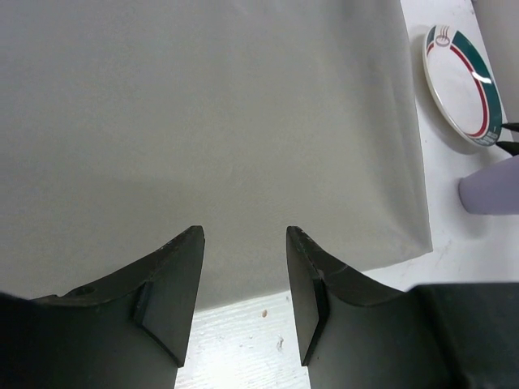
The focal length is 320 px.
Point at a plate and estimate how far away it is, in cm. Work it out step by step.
Position in the image: (462, 85)
Edges: (433, 26), (490, 145)
Size in the image = √((490 − 433)² + (145 − 26)²) = 132 px
Physical size ≈ 21.0 cm
Depth = focal length × physical size ÷ size in the image = 320 × 21.0 ÷ 132 = 50.9 cm
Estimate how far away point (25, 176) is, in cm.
18.3
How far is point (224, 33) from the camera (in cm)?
27.8
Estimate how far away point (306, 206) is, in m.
0.284
